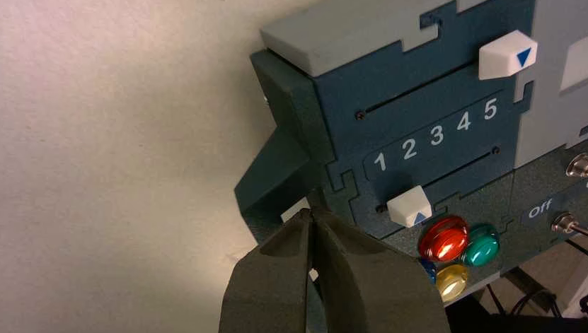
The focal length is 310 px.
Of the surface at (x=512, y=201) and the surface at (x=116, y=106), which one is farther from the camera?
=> surface at (x=512, y=201)
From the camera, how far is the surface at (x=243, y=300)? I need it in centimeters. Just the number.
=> 7.0
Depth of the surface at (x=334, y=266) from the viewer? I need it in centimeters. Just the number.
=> 9.6
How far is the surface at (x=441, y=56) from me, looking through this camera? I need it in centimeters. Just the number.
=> 12.7
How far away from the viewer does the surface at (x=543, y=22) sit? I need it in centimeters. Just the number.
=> 13.5
